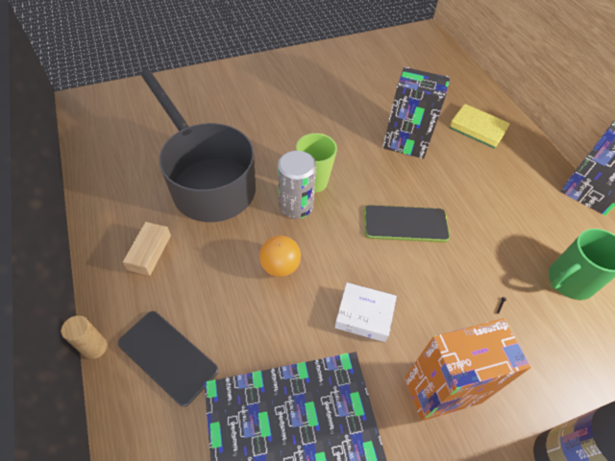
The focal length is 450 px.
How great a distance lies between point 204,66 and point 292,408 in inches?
33.38

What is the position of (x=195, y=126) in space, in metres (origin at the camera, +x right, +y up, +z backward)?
(-0.214, 0.199, -0.859)

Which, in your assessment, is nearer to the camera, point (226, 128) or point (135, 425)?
point (135, 425)

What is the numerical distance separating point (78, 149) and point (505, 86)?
3.256 ft

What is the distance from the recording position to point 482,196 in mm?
906

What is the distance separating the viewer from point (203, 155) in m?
0.922

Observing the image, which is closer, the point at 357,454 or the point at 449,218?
the point at 357,454

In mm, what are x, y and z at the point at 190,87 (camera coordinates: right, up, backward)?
(-277, 339, -1069)

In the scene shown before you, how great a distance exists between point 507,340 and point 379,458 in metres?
0.234

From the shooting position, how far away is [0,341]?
49.4 centimetres

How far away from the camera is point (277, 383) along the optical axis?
658mm

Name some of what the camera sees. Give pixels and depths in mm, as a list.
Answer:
- can (296, 183): 771 mm
- sponge (479, 126): 988 mm
- box (366, 312): 722 mm

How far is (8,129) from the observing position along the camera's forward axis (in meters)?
0.680

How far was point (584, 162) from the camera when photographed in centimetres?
84.4

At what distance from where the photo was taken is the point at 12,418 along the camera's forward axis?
0.450 m

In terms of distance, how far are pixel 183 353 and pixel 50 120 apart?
0.591 meters

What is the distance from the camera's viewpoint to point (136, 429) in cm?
63.9

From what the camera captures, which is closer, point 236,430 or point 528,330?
point 236,430
